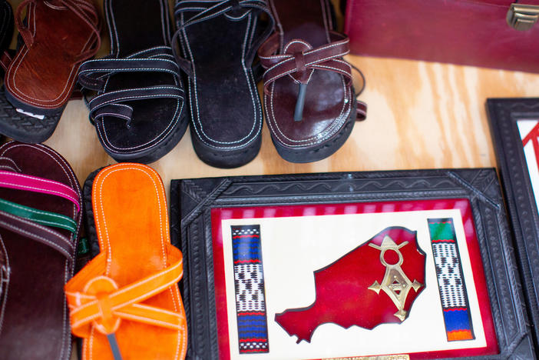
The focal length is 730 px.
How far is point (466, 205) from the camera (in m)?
0.771
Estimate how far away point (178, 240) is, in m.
0.730
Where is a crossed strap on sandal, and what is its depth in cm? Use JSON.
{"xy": [117, 299], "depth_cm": 65.7}
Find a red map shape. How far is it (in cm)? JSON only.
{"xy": [355, 290], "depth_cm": 73.4}
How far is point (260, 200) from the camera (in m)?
0.746
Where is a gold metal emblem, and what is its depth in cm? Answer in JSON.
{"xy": [394, 278], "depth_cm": 74.2}
